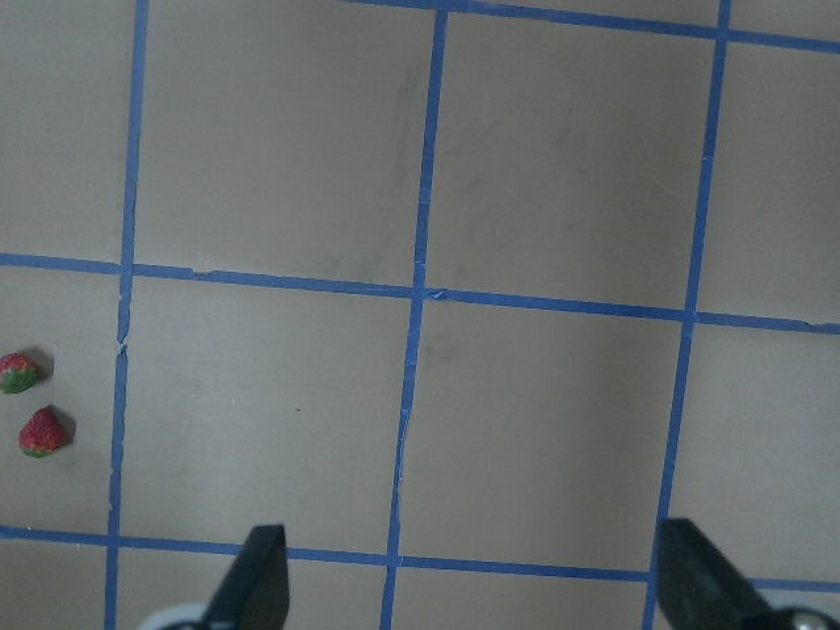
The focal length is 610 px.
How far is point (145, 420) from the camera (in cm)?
52.2
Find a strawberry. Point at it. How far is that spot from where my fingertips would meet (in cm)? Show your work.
Where the fingertips would meet: pixel (468, 536), depth ≈ 16.0 cm
Strawberry: pixel (42, 436), depth ≈ 50.3 cm
Forward = object depth − fingertip depth = 50.3 − 16.0 = 34.3 cm
Right of the fingertips ≈ -32.7 cm
Down from the fingertips ≈ 4.1 cm
Distance = √(forward² + right² + down²) = √(34.3² + (-32.7)² + 4.1²) = 47.6 cm
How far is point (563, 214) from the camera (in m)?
0.517
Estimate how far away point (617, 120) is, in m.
0.510
